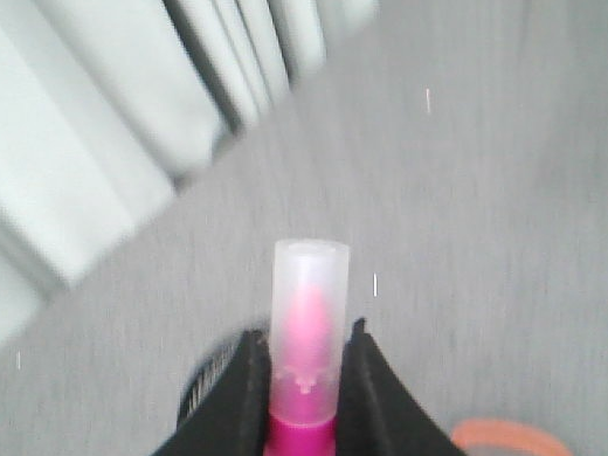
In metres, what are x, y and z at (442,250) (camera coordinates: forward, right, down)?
(0.422, 0.101, 0.017)

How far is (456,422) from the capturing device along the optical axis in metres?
0.333

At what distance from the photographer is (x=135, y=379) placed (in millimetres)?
407

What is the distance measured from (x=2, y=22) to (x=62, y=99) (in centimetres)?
6.3

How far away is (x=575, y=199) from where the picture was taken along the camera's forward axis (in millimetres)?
426

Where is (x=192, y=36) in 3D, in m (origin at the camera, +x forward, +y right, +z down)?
(0.521, -0.101, -0.174)

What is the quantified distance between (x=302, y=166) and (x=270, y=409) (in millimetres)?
436

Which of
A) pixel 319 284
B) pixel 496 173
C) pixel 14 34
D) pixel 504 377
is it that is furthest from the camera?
pixel 496 173

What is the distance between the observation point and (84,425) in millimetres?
391

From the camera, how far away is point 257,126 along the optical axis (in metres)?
0.586

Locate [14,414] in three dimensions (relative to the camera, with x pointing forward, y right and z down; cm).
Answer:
(41.0, -20.1, 12.9)

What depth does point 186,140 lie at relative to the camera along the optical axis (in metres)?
0.566

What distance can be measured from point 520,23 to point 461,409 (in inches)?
17.43

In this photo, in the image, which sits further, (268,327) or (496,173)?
(496,173)

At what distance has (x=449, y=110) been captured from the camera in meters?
0.535

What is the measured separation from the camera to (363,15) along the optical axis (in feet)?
2.296

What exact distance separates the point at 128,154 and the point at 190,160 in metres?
0.110

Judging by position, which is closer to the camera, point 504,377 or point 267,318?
point 504,377

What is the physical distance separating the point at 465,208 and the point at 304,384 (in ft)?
1.210

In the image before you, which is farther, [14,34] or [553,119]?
[553,119]

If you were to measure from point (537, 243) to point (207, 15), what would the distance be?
335mm

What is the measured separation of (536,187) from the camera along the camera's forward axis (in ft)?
1.454

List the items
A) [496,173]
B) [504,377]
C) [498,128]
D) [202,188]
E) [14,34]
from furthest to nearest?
1. [202,188]
2. [498,128]
3. [496,173]
4. [14,34]
5. [504,377]
